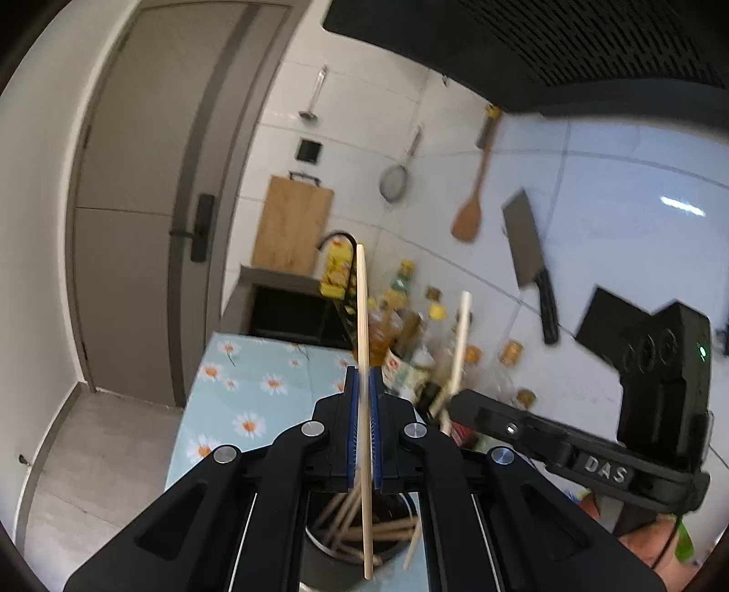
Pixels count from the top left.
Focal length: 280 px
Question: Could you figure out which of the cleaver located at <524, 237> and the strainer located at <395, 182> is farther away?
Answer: strainer

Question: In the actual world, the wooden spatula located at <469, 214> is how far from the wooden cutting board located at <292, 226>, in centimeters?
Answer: 68.8

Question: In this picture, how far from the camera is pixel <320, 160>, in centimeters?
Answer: 97.9

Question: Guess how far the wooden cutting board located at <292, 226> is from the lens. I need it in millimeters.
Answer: 1036

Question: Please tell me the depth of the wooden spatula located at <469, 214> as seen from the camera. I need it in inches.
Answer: 23.9

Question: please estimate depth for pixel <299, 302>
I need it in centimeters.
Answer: 109.4

